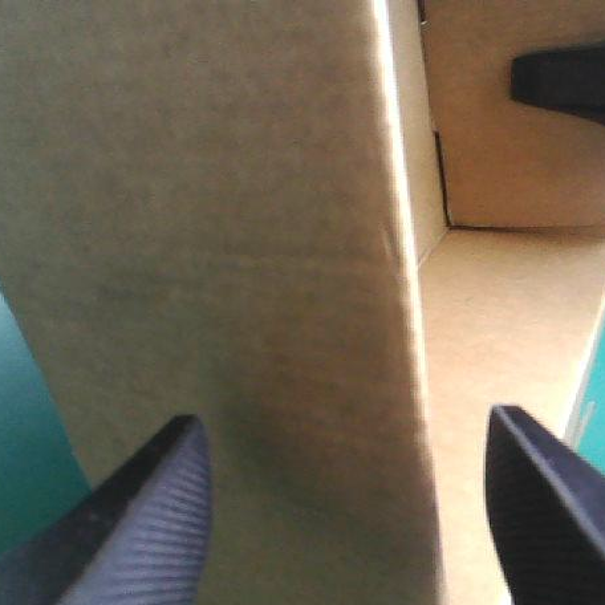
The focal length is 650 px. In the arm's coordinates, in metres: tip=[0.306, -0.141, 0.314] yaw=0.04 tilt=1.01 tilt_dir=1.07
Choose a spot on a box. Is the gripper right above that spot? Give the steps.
Box: pixel (223, 232)
Going straight down, the gripper lands at: (349, 457)
Error right in the picture: about -0.033 m
Error up in the picture: about 0.031 m
Picture right, in the arm's axes = (cos(yaw), sin(yaw)) = (cos(0.04), sin(0.04)) = (0.999, 0.040)
Picture up, in the arm's axes = (-sin(yaw), cos(yaw)) = (-0.040, 0.999)
Move = error right * picture right + error up * picture up = -0.033 * (0.999, 0.040) + 0.031 * (-0.040, 0.999) = (-0.034, 0.030) m
Target = tip + move = (0.306, -0.141) + (-0.034, 0.030) = (0.272, -0.111) m
Distance to move = sqrt((-0.034)^2 + 0.030^2) = 0.045 m
Lined up (within 0.02 m)? 0.045 >= 0.02, so no
